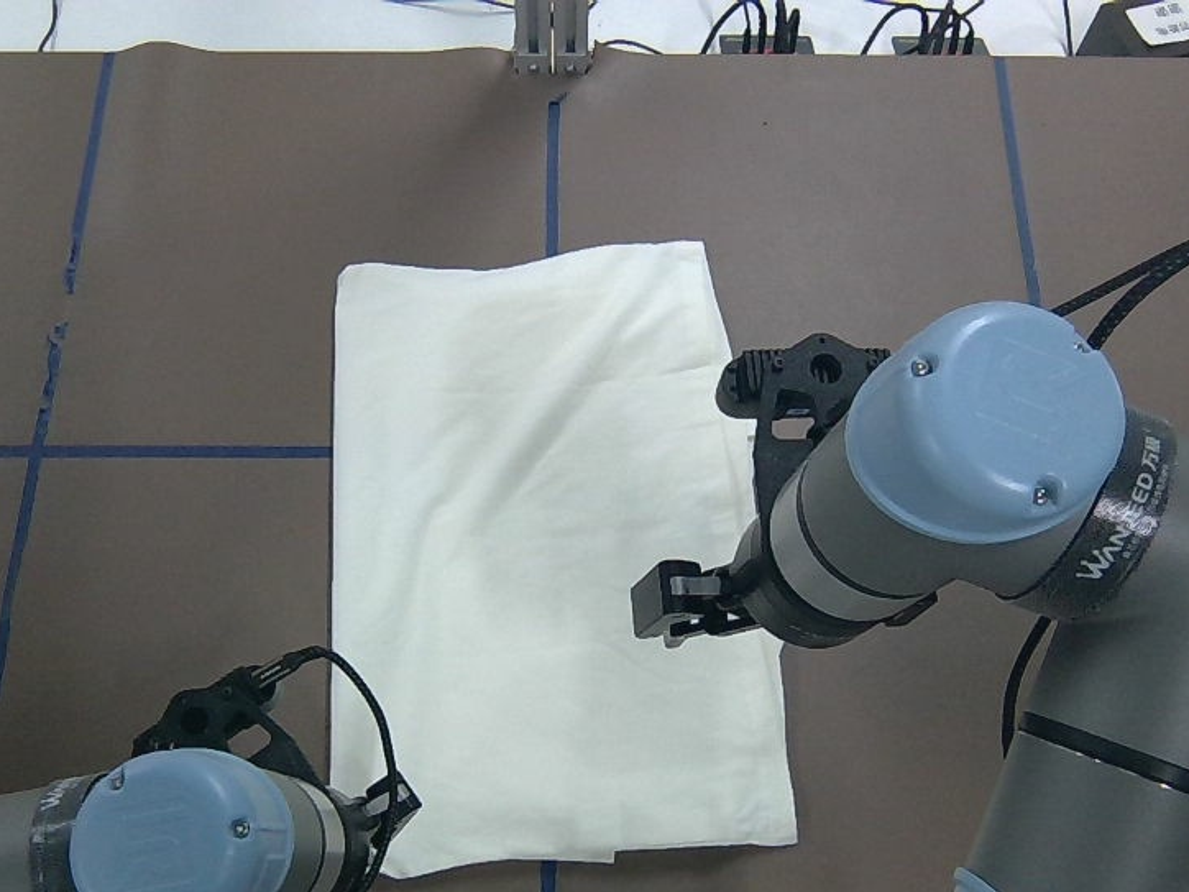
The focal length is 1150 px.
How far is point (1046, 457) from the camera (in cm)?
35.2
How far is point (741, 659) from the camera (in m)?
0.828
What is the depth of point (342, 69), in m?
1.029
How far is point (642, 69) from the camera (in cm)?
103.3
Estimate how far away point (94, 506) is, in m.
0.884
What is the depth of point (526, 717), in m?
0.816
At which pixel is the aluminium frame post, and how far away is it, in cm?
(550, 38), 99.2 cm
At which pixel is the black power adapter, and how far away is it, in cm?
(1110, 28), 112.5 cm
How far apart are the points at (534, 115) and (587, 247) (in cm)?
16.2
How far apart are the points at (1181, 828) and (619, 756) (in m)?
0.456
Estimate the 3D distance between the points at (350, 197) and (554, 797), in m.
0.546
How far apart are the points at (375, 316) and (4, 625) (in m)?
0.366
